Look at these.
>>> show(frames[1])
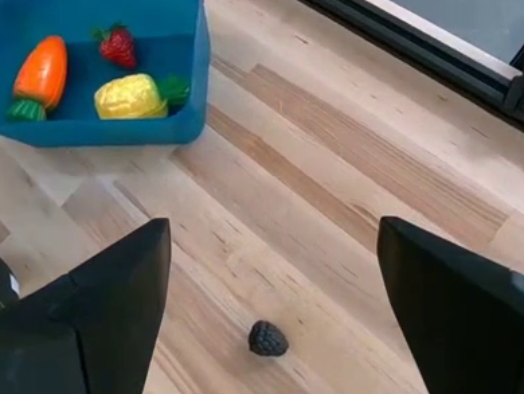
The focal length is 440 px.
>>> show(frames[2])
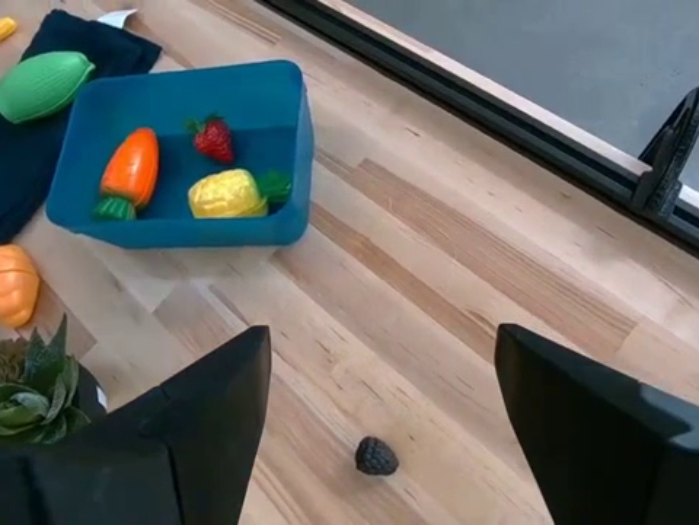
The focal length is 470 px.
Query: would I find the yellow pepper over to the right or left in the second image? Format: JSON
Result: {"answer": "left"}
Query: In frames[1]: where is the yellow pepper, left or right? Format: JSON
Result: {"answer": "left"}
